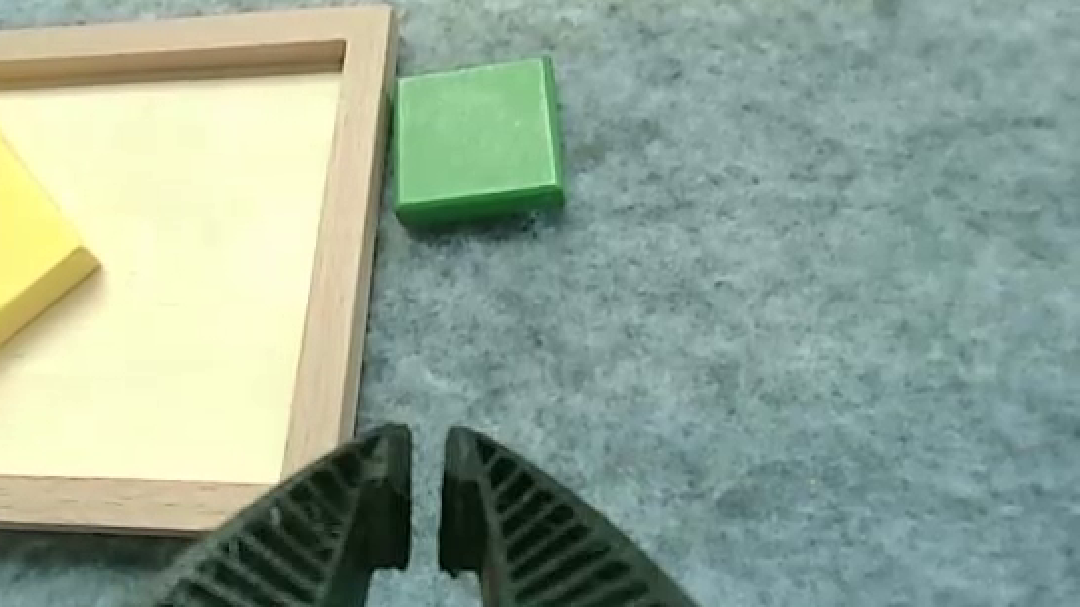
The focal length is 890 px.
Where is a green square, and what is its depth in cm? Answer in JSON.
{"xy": [476, 130], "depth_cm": 18.8}
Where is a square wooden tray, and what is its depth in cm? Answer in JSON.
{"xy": [211, 150], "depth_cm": 20.7}
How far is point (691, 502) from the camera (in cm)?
15.8
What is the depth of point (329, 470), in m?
0.112
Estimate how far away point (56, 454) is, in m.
0.181
